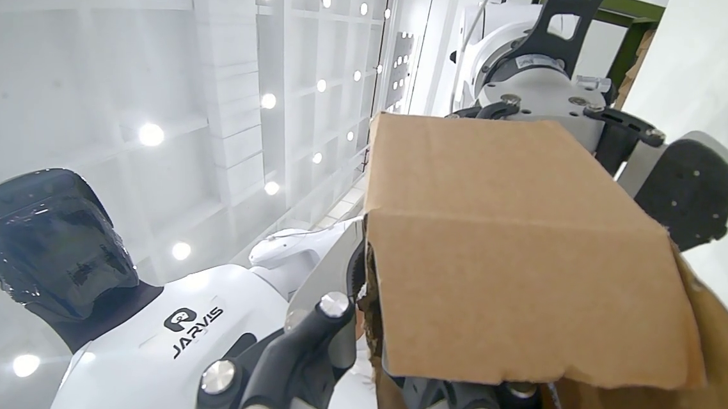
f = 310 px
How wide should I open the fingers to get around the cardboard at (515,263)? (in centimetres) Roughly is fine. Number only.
7
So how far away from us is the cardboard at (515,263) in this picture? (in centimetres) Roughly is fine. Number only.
7
